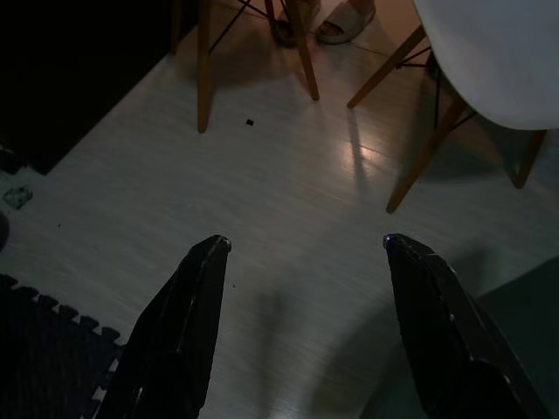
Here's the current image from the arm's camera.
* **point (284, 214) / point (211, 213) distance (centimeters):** 18.0
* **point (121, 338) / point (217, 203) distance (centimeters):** 37.1
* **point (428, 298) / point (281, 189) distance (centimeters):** 83.5
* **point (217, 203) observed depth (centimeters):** 89.3
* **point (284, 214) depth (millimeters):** 887
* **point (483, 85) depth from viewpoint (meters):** 0.534
